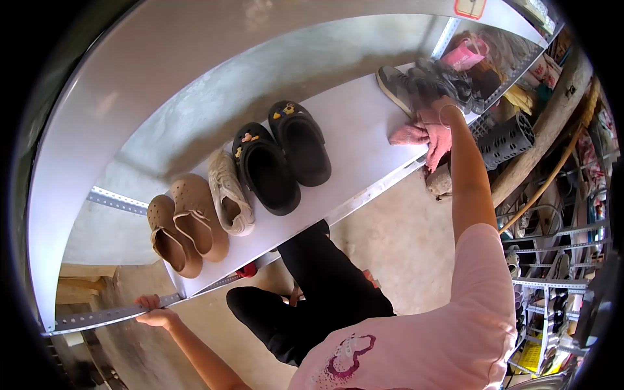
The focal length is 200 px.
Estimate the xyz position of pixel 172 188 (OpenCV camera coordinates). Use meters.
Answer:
(-0.363, -0.046, 0.393)

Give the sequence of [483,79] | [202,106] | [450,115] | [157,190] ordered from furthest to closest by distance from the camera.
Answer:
[483,79] > [157,190] > [202,106] > [450,115]

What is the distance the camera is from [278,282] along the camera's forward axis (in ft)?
3.781

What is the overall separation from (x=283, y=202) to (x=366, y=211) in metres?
0.856

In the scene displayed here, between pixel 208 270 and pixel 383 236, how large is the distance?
0.962 m

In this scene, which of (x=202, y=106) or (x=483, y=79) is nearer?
(x=202, y=106)

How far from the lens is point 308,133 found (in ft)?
1.340

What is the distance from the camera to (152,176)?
483 millimetres

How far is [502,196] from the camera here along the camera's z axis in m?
0.732

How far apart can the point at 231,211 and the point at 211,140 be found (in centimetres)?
31.3

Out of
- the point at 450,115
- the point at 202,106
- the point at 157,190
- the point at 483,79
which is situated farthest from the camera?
the point at 483,79

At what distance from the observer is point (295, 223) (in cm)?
45.1

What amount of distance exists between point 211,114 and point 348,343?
63.9 centimetres

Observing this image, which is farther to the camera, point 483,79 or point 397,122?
point 483,79

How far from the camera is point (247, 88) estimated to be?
47.1 centimetres

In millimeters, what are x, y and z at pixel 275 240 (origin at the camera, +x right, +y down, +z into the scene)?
(-104, 76, 448)

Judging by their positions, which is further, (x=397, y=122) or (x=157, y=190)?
(x=157, y=190)

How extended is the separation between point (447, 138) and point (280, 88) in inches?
20.03

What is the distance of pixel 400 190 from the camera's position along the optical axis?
3.920 ft

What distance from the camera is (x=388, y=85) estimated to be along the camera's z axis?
0.470m

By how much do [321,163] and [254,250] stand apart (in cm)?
24.9

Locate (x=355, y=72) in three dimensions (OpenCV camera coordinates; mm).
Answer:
(131, -502, 616)

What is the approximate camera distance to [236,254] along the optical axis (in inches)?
17.22
